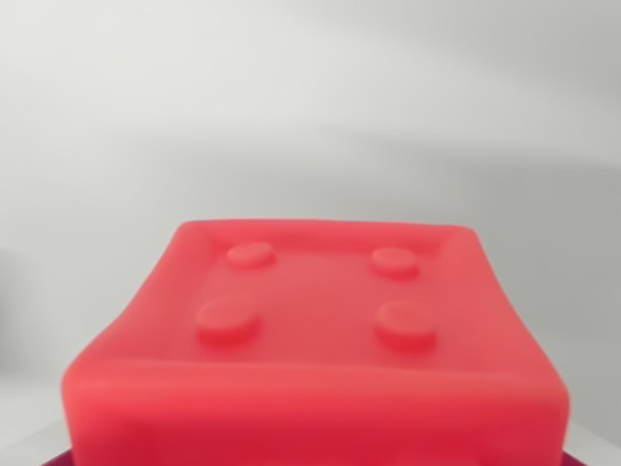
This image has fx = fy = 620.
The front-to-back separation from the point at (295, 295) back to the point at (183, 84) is 120mm.
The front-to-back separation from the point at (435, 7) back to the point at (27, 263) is 32mm.
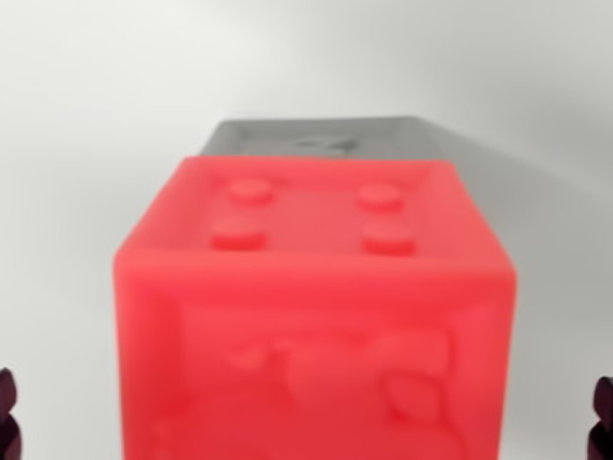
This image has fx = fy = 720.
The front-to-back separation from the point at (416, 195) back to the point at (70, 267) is 83mm.
